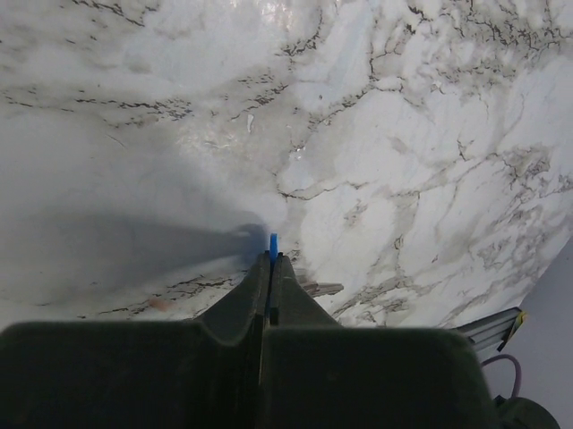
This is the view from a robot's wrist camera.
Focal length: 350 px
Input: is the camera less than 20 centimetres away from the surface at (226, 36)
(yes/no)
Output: Yes.
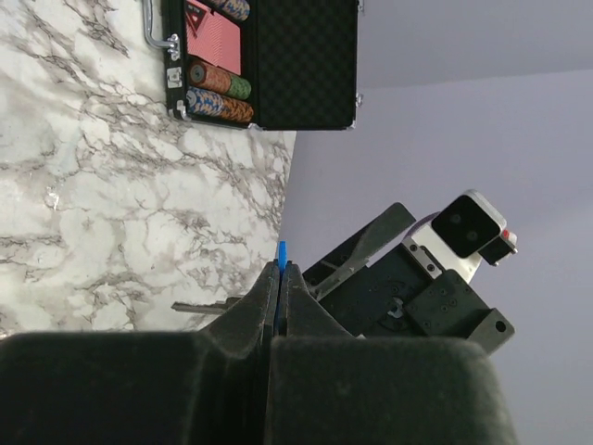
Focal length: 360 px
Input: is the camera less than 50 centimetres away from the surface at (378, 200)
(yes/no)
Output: No.
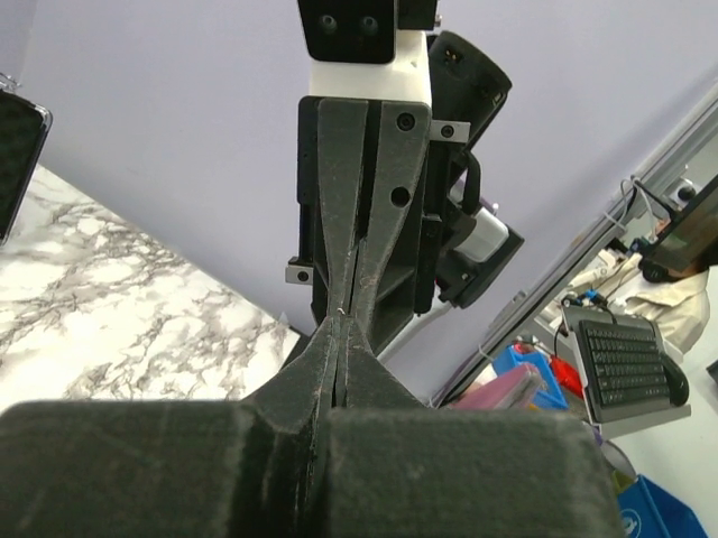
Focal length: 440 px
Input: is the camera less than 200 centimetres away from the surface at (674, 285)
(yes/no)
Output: Yes.
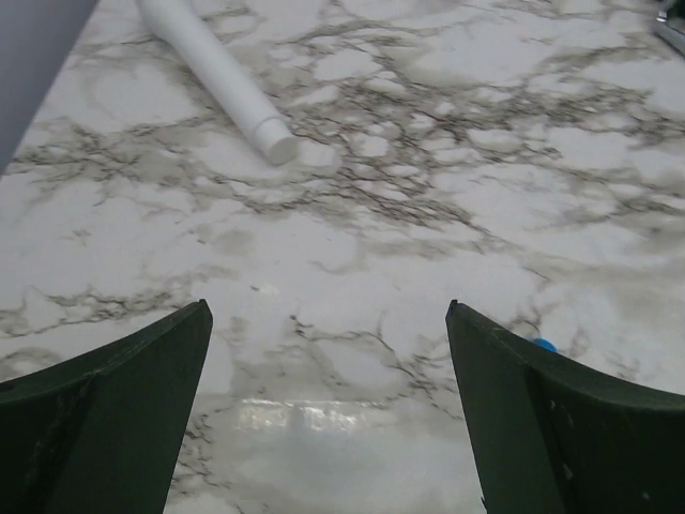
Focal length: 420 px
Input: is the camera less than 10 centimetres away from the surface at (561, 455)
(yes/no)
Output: Yes.
